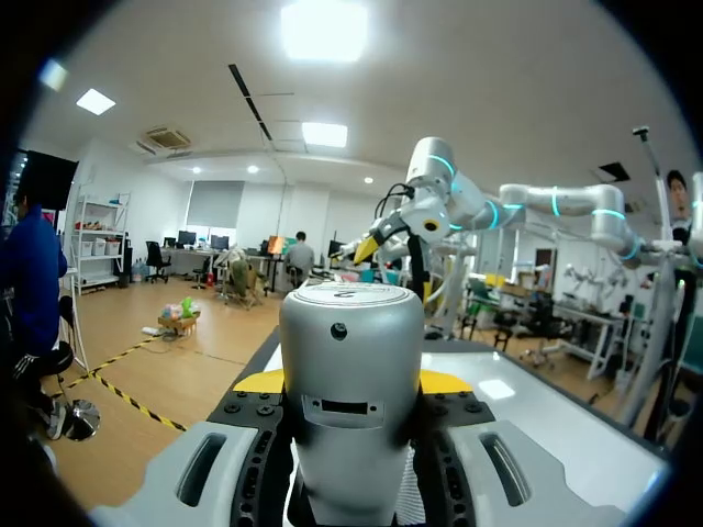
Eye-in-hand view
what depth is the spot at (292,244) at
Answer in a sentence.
It's 4.56 m away.
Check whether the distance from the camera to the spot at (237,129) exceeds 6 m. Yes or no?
No.
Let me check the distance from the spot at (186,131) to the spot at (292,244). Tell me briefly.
Around 3.03 m, point to point.
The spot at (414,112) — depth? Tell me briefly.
Around 2.06 m.
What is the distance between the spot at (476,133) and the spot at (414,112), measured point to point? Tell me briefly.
Approximately 0.80 m.
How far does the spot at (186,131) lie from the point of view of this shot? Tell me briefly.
Around 2.31 m.
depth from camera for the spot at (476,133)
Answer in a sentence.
I'd estimate 2.15 m.
